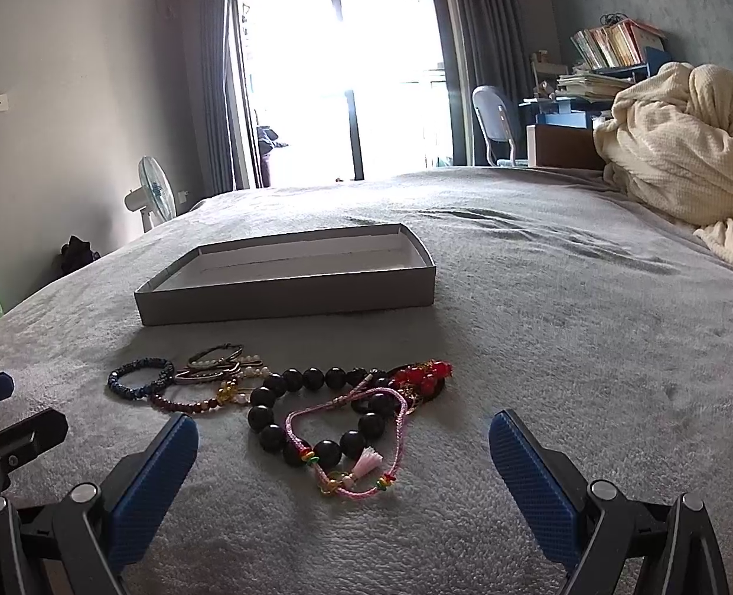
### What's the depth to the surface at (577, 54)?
about 1727 mm

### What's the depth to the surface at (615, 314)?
about 293 mm

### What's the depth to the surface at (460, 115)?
about 2429 mm

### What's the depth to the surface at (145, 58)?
about 1731 mm

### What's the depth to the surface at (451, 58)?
about 2235 mm

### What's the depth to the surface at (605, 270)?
about 399 mm

